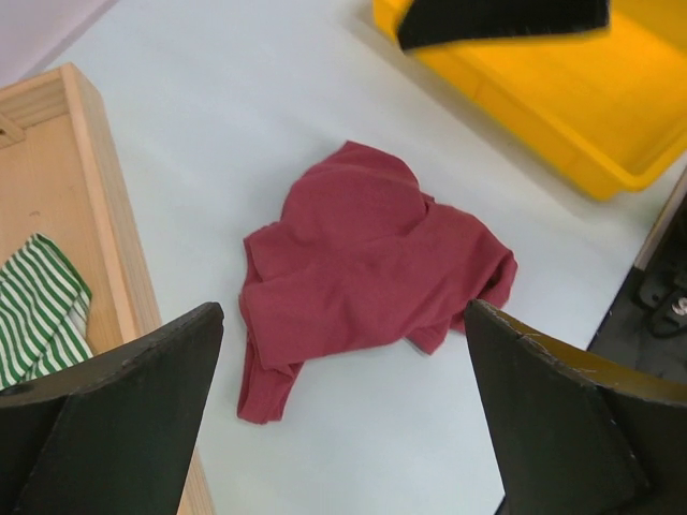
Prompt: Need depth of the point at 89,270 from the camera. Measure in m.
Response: In this image, the depth of the point at 89,270 is roughly 0.430 metres.

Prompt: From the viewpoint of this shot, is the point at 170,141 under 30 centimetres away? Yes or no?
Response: No.

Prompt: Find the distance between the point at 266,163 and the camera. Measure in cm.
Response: From where the picture was taken, the point at 266,163 is about 46.4 centimetres away.

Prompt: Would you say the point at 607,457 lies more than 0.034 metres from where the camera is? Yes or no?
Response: Yes.

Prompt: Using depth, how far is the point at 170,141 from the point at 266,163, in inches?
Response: The point at 170,141 and the point at 266,163 sit about 4.8 inches from each other.

